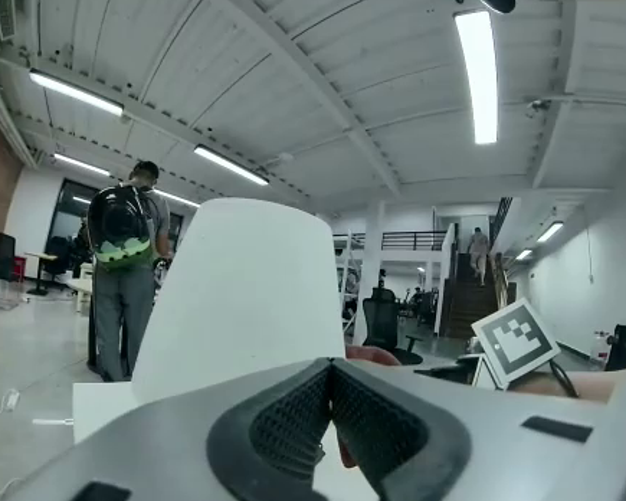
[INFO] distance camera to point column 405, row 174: 3.06 meters
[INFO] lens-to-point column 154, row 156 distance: 3.37 meters
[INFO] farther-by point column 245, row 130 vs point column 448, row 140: 0.52 meters
